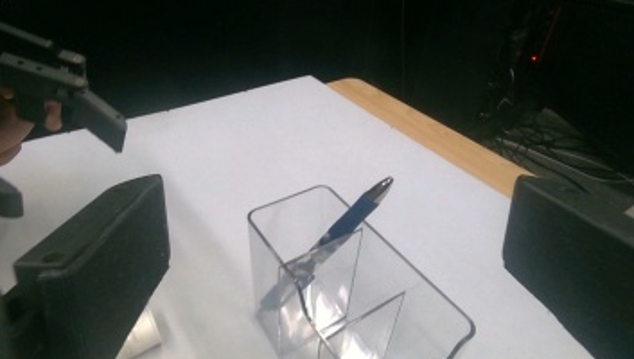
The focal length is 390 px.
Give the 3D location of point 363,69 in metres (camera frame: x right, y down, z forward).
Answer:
(0.175, -0.420, 1.482)

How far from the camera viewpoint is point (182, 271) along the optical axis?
32.3cm

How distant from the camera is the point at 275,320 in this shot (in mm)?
251

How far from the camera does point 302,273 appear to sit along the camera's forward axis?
24.1 cm

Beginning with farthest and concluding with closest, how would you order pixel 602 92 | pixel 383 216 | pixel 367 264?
pixel 602 92, pixel 383 216, pixel 367 264

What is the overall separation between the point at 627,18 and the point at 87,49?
1897 mm

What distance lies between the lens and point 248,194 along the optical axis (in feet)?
1.341

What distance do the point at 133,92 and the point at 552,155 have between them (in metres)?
1.759

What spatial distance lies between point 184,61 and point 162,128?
53.8cm

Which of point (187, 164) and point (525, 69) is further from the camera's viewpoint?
point (525, 69)

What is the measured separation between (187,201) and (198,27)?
2.322 ft

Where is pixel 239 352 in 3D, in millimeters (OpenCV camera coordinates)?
(-54, 121, 272)

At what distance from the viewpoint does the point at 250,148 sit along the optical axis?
0.479 metres

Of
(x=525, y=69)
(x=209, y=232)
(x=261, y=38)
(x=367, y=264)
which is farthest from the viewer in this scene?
(x=525, y=69)

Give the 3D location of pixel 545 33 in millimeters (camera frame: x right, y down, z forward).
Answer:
(1074, -693, 1883)

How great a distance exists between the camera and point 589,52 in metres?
1.726

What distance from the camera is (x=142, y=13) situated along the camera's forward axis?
83.9 cm

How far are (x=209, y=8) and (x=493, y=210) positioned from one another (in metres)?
0.837

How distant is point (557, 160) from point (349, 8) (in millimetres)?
1181

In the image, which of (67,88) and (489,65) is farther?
(489,65)

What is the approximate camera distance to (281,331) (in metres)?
0.248

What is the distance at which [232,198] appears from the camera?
1.323 ft
